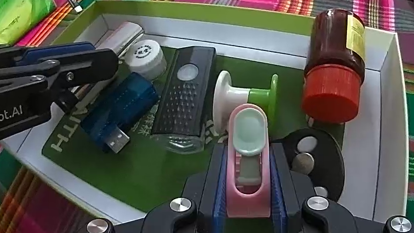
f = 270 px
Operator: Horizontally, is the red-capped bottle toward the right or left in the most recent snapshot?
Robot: Right
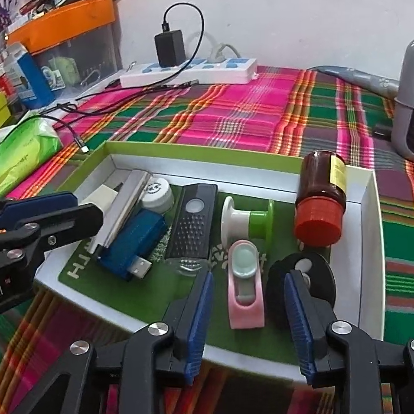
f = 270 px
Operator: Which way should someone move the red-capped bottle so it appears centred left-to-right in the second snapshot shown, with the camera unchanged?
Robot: Left
